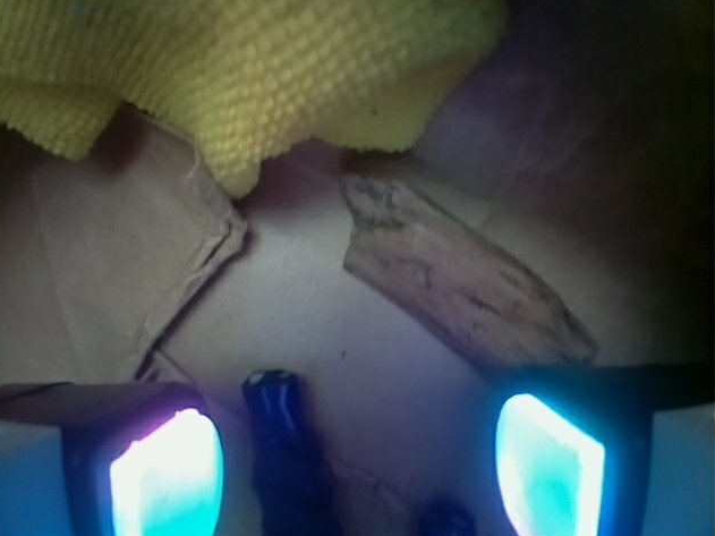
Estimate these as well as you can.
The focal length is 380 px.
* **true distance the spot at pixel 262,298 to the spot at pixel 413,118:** 5.0 cm
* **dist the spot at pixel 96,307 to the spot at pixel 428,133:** 8.7 cm
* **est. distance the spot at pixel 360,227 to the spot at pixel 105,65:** 5.4 cm
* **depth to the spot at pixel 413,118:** 7.0 cm
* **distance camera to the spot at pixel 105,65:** 5.6 cm
